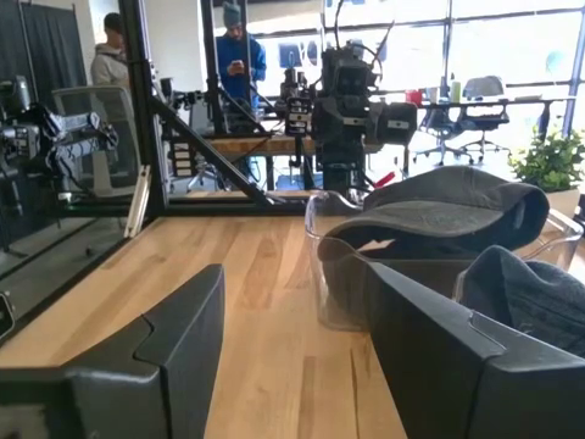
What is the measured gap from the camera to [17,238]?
2.798 m

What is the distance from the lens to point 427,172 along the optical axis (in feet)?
1.348

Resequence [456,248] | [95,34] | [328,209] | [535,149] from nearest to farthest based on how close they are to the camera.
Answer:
[456,248], [328,209], [535,149], [95,34]

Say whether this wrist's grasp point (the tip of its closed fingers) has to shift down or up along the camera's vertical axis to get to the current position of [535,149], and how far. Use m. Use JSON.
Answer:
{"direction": "up", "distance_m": 0.123}

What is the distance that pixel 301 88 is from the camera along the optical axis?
1.760m

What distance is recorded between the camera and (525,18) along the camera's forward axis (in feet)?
11.705

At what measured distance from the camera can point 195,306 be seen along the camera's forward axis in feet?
0.250

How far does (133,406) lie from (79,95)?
2533 millimetres

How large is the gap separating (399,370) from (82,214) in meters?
0.863

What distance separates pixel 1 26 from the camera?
2.758 metres

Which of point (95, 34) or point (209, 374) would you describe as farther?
point (95, 34)

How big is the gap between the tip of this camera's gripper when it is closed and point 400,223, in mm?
248

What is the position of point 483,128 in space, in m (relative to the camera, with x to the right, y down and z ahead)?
(1.695, -0.811, 3.663)

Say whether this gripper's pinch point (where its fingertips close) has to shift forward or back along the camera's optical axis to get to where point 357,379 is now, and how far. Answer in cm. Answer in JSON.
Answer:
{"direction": "forward", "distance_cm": 23.9}

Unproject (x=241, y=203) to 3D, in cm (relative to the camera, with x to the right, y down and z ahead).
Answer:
(-10.3, -3.3, 79.5)

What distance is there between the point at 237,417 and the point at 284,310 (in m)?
0.157

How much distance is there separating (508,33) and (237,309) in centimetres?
409.0

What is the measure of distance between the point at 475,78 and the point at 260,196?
358.2 centimetres

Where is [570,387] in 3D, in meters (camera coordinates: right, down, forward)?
(0.033, 0.020, 0.049)

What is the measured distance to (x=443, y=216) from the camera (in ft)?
1.183

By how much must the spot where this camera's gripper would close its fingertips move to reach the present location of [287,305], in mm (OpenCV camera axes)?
(-10, 82, 356)

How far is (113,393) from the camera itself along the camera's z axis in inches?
1.56

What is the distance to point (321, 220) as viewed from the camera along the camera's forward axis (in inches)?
18.24

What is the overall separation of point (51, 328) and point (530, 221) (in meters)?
0.517

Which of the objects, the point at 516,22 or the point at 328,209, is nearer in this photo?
the point at 328,209

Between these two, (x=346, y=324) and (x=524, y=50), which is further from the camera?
(x=524, y=50)

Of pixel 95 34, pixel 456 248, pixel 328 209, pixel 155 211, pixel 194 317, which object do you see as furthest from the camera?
pixel 95 34
